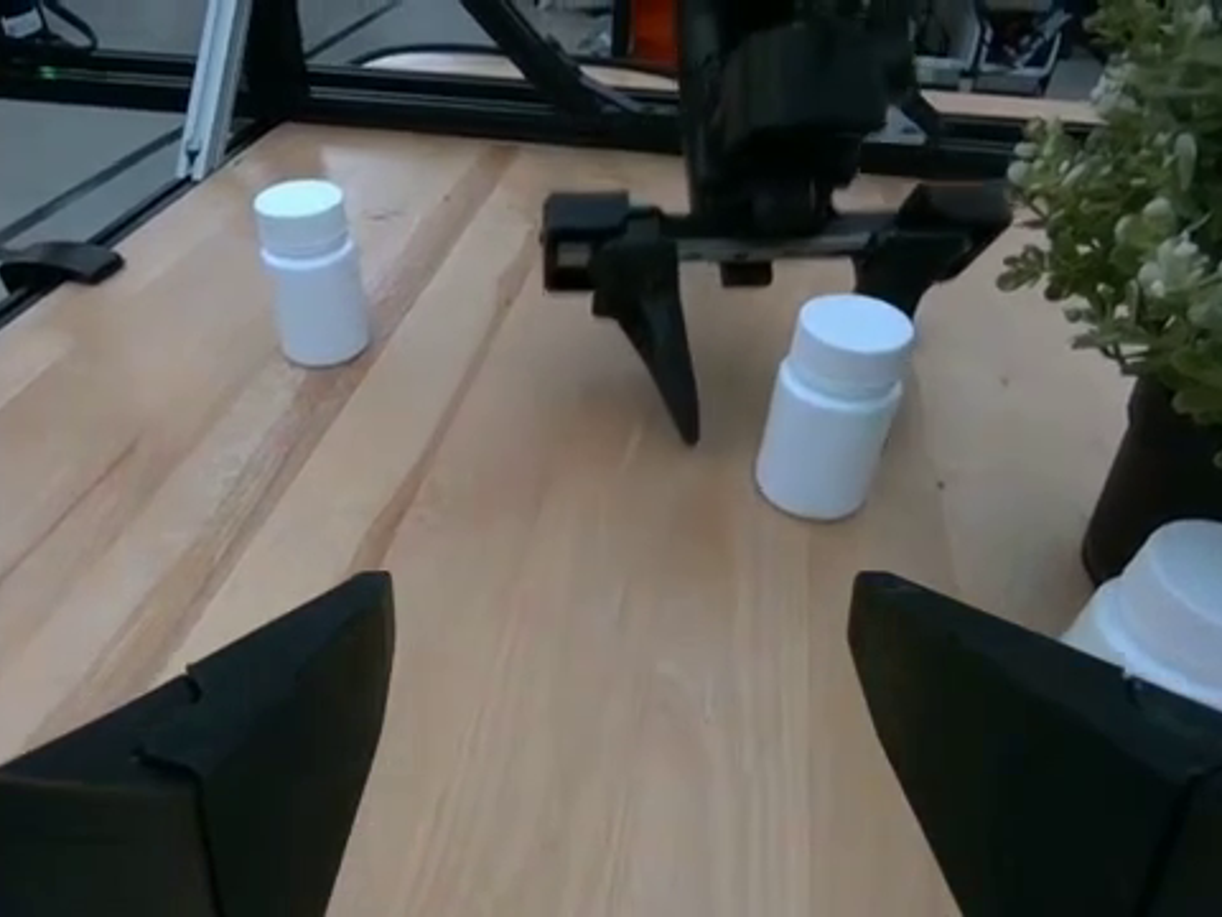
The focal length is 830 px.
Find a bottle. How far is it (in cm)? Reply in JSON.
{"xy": [836, 393], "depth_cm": 26.1}
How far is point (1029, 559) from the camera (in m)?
0.28
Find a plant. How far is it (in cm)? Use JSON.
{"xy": [1187, 207], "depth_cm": 18.0}
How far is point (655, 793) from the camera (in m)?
0.22
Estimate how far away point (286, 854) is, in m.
0.07
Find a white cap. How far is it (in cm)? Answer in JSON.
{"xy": [854, 329], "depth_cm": 25.8}
